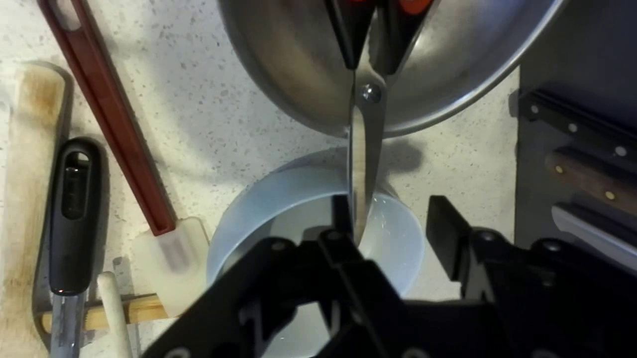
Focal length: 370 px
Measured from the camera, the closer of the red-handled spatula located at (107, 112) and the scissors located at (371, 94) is the scissors.
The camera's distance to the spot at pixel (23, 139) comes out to 20.4 cm.
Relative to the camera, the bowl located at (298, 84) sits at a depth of 20.8 cm.
